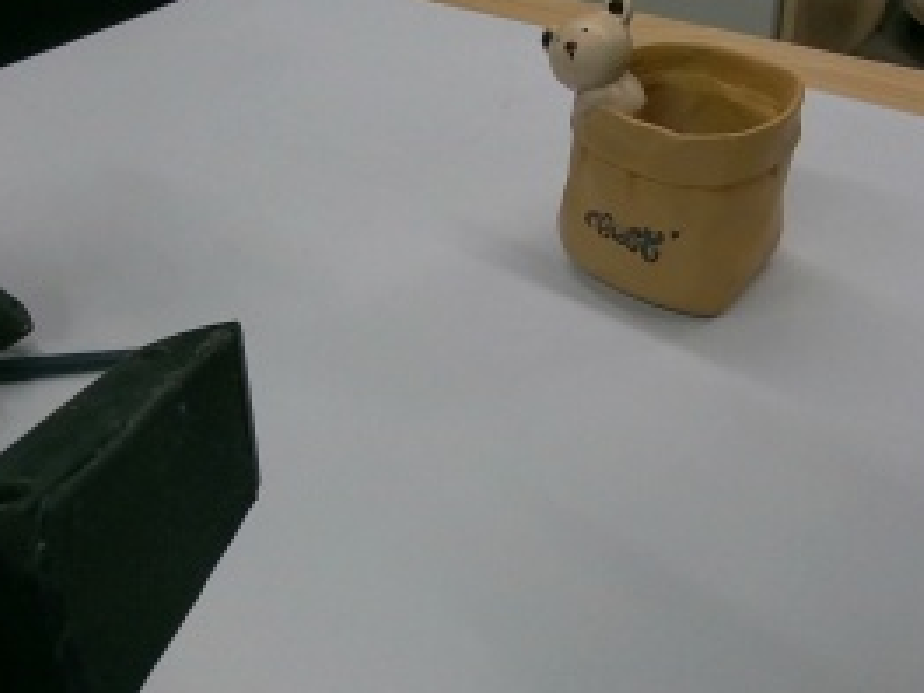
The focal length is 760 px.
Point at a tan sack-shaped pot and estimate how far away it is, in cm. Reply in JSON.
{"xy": [673, 204], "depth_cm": 25.0}
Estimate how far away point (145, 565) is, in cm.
6.8
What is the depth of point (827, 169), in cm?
34.9
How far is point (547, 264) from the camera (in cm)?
31.2
